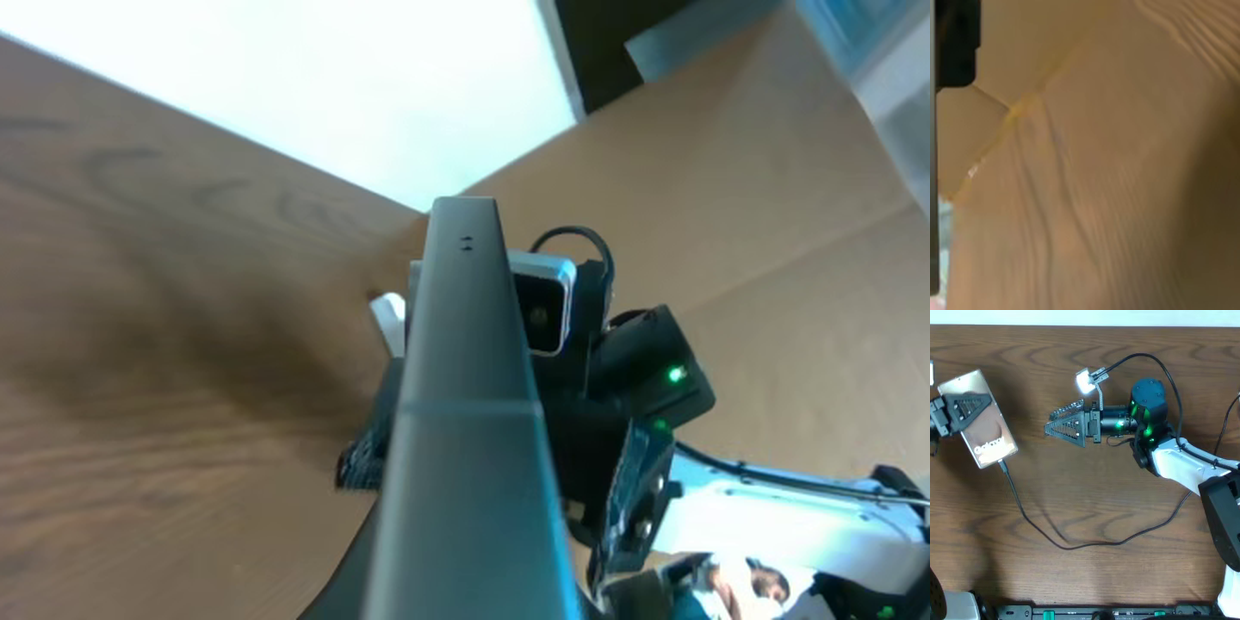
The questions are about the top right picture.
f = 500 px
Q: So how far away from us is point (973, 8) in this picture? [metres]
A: ~0.251 meters.
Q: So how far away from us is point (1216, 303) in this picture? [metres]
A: ~0.336 meters.
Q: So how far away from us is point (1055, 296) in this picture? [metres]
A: ~0.478 meters.
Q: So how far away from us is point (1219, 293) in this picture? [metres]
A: ~0.338 meters.
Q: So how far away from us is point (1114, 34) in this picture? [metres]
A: ~0.685 meters.
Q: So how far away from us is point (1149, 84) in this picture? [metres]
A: ~0.542 meters.
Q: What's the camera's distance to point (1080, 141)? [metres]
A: ~0.602 meters.
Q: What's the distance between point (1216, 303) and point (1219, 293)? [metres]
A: ~0.006 meters.
